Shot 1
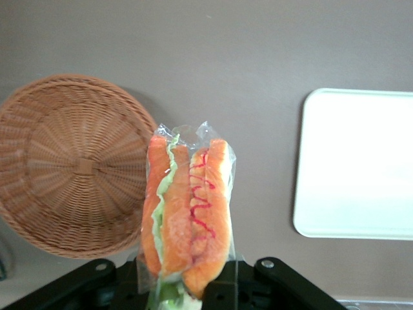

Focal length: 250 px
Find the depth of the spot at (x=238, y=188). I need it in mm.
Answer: 453
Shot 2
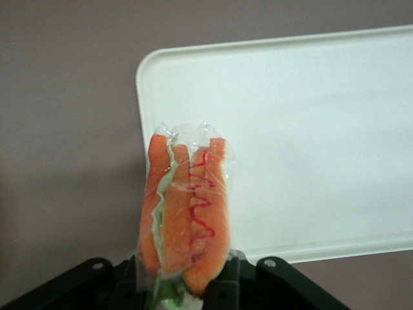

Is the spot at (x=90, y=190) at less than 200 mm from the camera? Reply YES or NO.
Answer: NO.
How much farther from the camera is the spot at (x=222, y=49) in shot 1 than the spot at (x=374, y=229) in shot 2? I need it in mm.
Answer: 100
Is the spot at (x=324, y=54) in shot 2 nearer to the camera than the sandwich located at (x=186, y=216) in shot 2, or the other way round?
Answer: sandwich located at (x=186, y=216) in shot 2
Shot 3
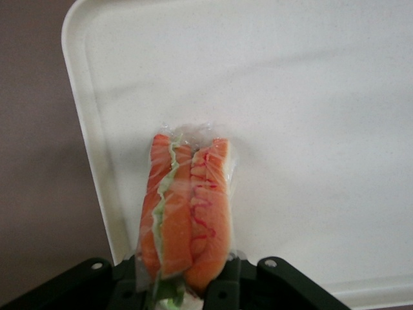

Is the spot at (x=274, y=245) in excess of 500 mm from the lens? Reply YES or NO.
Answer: NO.
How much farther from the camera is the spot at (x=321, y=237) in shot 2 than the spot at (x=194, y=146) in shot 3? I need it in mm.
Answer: 127
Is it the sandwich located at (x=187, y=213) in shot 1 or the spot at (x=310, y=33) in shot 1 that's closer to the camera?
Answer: sandwich located at (x=187, y=213) in shot 1
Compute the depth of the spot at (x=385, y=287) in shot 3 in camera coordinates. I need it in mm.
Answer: 216
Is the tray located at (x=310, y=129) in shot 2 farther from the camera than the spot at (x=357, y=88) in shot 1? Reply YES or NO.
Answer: NO.
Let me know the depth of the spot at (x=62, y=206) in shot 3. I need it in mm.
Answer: 205
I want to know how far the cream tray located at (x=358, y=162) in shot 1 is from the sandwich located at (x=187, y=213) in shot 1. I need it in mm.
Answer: 437
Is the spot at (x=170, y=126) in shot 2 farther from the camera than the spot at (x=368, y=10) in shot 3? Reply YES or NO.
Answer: YES.
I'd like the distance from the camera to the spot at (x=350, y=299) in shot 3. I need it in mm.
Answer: 215
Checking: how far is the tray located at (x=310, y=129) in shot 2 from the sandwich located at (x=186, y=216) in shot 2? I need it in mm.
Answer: 232
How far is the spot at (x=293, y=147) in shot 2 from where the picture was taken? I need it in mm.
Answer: 299
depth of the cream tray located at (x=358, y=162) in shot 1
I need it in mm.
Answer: 446
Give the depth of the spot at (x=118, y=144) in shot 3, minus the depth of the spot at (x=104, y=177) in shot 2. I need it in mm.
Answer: -108
